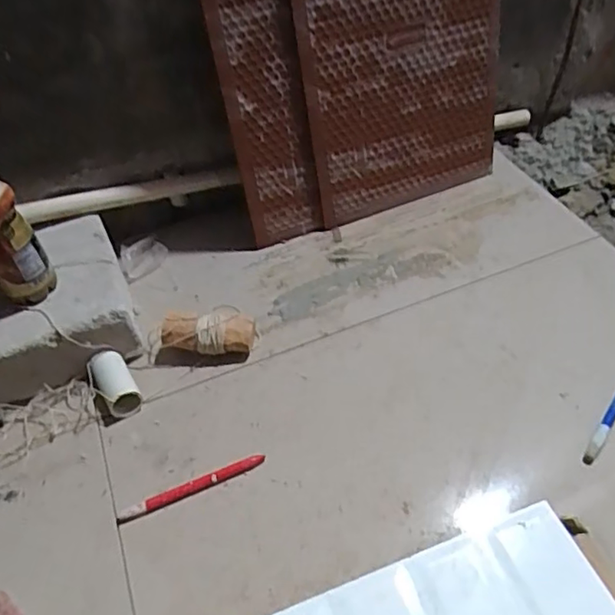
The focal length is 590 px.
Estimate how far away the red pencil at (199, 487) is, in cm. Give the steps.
Edges: (116, 519), (264, 457)
Physical size across the view ≈ 14.1 cm
Size in the image = √((264 - 116)² + (519 - 457)²) = 160 px
Depth = focal length × physical size / size in the image = 590 × 14.1 / 160 = 52.0 cm
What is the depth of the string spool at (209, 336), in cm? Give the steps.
Edges: (160, 335), (256, 332)
Physical size across the view ≈ 10.0 cm
Size in the image = √((256 - 160)² + (335 - 332)²) = 96 px
Depth = focal length × physical size / size in the image = 590 × 10.0 / 96 = 61.5 cm
